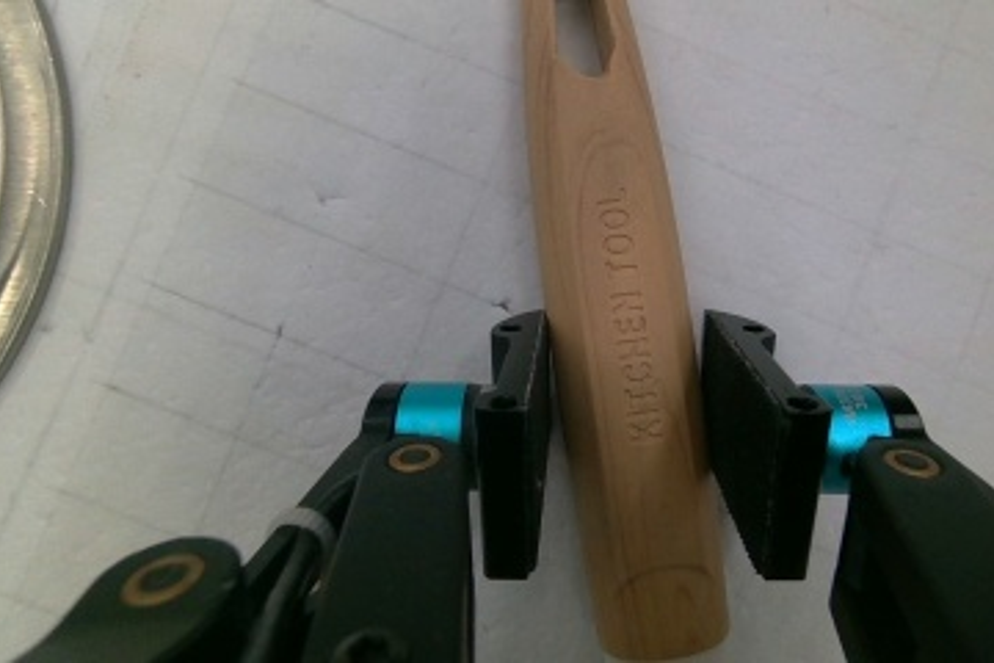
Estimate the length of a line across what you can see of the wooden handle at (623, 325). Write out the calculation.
Actual size ~ 1.9 cm
Edges: (553, 335), (690, 316)
Apparent size = sqrt((690 - 553)**2 + (335 - 316)**2) = 138 px
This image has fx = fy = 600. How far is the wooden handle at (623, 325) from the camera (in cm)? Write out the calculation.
Distance from the camera = focal length * actual size / apparent size = 600 * 1.9 / 138 = 8.3 cm
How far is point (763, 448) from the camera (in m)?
0.07
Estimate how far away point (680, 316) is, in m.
0.08
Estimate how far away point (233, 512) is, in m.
0.10
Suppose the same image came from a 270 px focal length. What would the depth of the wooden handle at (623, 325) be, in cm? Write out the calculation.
Distance from the camera = focal length * actual size / apparent size = 270 * 1.9 / 138 = 3.7 cm
